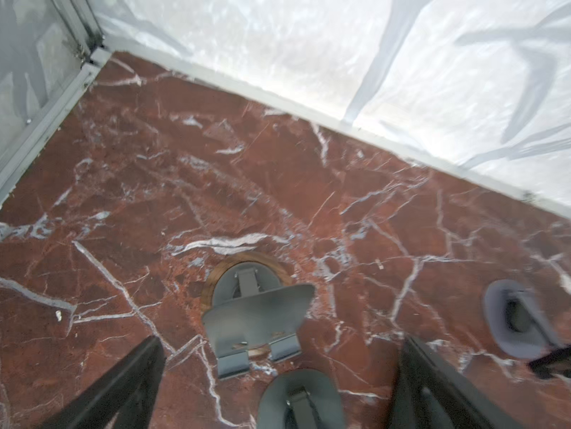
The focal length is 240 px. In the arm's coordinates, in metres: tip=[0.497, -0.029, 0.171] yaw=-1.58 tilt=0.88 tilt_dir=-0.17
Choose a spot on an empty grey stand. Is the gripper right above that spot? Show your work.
Empty grey stand: pixel (256, 315)
Spot straight below the gripper: (256, 339)
Offset right in the picture ≈ -0.005 m
Offset up in the picture ≈ 0.014 m
Picture right, in the arm's axes = (cos(yaw), sin(yaw)) = (cos(-1.58), sin(-1.58)) = (-0.009, -1.000)
Picture up, in the arm's axes = (-sin(yaw), cos(yaw)) = (1.000, -0.009)
Move = offset right · picture right + offset up · picture up = -0.005 · (-0.009, -1.000) + 0.014 · (1.000, -0.009) = (0.014, 0.005) m
New position = tip + move = (0.497, -0.029) + (0.014, 0.005) = (0.511, -0.024) m
Length of the move = √(0.014² + 0.005²) = 0.015 m
Lined up (within 0.02 m)? 0.015 < 0.02, so yes
